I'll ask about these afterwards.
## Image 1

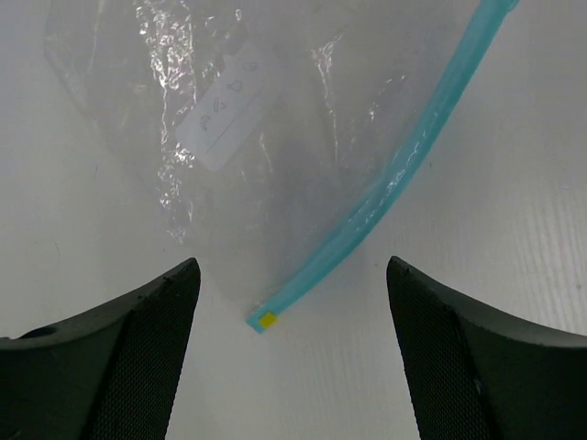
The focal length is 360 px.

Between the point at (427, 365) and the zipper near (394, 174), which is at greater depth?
the zipper near (394, 174)
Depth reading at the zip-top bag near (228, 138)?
around 0.269 m
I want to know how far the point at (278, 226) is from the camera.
around 0.268 m
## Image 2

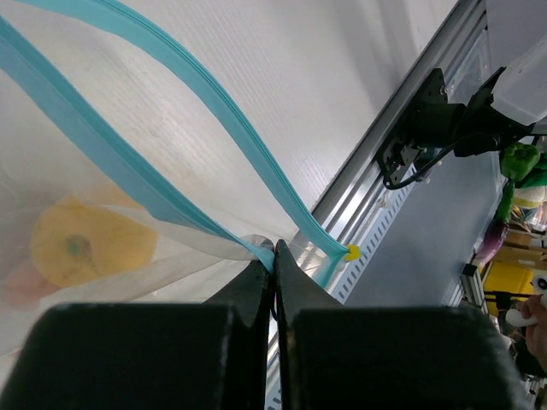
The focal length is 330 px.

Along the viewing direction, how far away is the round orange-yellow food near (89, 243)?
around 0.239 m
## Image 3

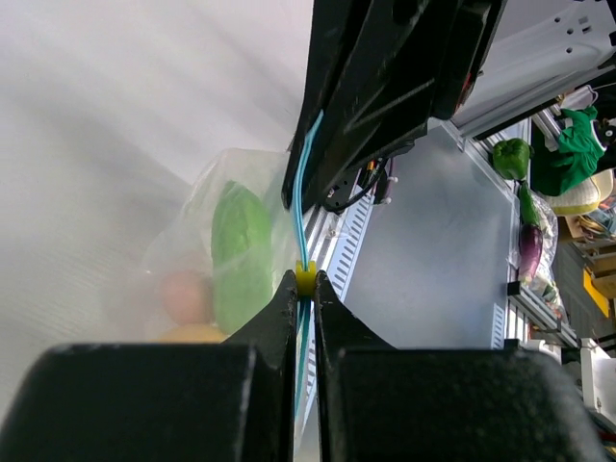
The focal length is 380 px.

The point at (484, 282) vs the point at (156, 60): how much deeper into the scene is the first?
around 0.298 m
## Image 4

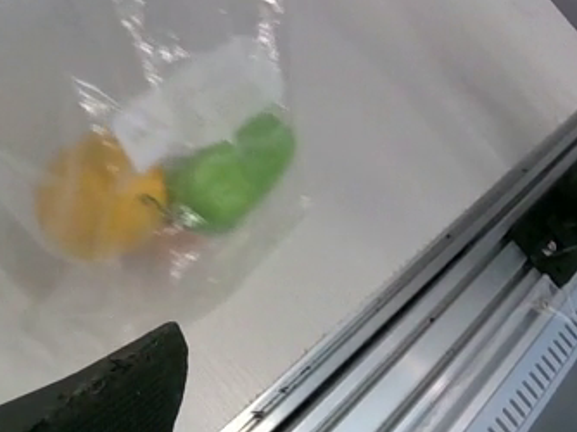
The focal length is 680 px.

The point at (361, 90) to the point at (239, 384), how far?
around 0.284 m
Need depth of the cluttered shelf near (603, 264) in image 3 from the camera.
around 3.873 m
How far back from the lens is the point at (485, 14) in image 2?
around 0.606 m
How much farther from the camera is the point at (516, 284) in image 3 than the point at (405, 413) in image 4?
0.292 m
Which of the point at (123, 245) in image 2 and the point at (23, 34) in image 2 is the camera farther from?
the point at (123, 245) in image 2
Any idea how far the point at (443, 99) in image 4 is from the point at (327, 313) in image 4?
around 0.264 m
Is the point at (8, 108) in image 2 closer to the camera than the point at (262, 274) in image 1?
yes
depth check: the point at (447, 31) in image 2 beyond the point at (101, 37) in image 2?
yes
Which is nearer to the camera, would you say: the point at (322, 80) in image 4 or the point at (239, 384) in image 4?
the point at (239, 384) in image 4
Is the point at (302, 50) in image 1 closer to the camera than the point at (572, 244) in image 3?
yes
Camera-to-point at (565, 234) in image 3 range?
around 2.487 m
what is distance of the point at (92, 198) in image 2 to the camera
around 0.235 m
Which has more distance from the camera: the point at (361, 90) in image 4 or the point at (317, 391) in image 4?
the point at (361, 90) in image 4
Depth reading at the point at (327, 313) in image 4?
around 0.472 m
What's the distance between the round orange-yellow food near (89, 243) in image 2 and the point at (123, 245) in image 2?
around 0.025 m
